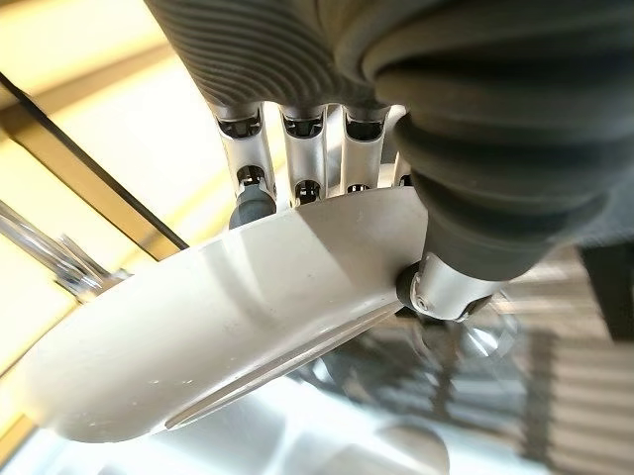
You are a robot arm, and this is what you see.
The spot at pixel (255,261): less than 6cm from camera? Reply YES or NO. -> NO
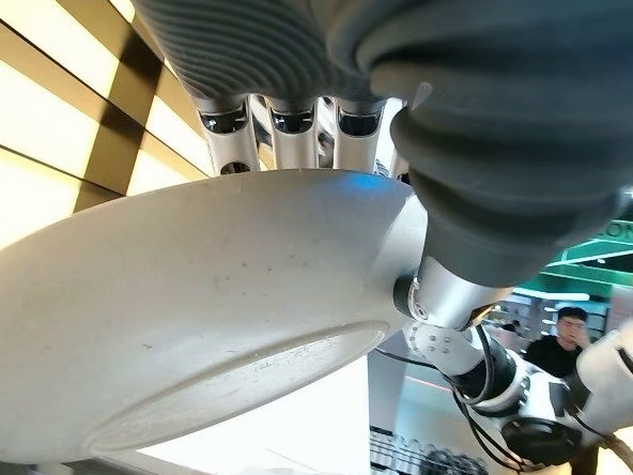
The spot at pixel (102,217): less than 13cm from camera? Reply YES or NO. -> YES
